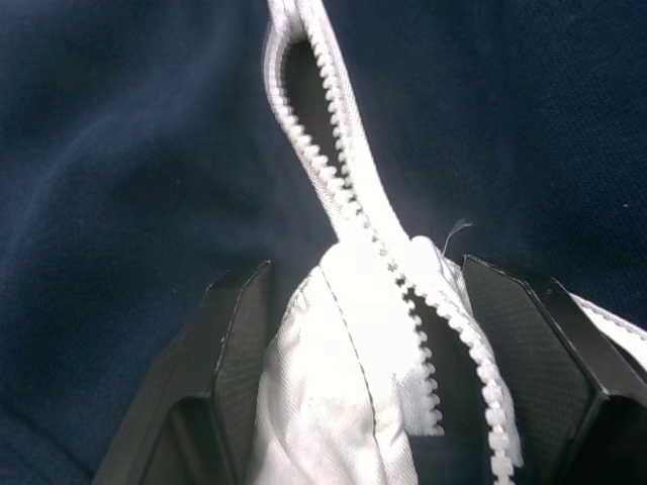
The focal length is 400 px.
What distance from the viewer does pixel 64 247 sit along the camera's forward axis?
86mm

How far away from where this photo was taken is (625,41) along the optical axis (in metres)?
0.077

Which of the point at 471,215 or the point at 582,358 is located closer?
the point at 582,358

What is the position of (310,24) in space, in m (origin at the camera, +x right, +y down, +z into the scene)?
(-0.003, -0.058, 0.105)

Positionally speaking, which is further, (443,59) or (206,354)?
(443,59)

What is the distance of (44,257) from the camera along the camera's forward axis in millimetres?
84

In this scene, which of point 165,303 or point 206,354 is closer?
point 206,354

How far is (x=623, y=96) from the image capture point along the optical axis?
7.8cm

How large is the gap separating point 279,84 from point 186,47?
3.2cm

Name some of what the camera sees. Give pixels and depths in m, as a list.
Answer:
- white zipper (340, 172): 0.105 m

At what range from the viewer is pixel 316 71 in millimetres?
108

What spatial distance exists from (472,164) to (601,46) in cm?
3.5

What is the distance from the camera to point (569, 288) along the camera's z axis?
0.089 metres

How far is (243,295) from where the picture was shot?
77mm

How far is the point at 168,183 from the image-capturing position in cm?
9.6

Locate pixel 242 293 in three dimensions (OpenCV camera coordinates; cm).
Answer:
(-1.6, 1.0, 7.7)

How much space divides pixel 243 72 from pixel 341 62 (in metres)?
0.028
